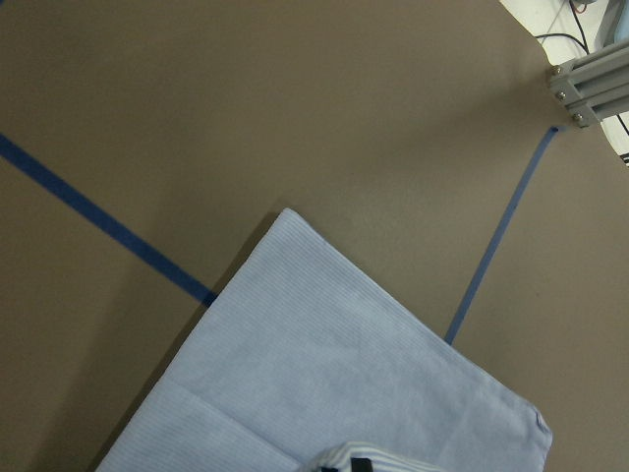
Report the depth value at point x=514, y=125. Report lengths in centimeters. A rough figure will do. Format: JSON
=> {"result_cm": 45}
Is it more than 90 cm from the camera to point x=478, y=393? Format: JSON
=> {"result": false}
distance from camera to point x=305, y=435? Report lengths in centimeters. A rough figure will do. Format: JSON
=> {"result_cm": 32}
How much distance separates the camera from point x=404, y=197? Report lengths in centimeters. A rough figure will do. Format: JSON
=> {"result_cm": 38}
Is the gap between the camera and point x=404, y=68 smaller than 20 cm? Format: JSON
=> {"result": false}
